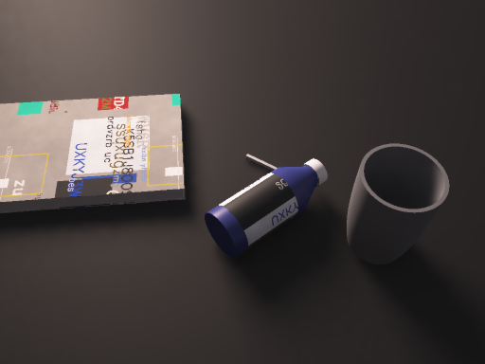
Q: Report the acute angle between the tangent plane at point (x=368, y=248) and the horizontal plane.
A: 82 degrees
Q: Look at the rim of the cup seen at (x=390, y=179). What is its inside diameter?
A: 74 mm
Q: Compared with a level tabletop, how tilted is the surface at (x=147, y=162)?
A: 0 degrees
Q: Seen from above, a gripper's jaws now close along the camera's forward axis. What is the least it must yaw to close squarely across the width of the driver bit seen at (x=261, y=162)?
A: 31 degrees
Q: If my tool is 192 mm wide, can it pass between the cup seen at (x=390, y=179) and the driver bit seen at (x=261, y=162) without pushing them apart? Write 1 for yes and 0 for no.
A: 0
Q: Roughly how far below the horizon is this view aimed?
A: 52 degrees
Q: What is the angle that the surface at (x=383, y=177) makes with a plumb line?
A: 3 degrees
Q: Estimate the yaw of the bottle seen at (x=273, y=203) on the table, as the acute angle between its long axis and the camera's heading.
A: 50 degrees
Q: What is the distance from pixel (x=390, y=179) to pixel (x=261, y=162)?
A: 160 mm
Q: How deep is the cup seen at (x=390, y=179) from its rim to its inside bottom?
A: 110 mm
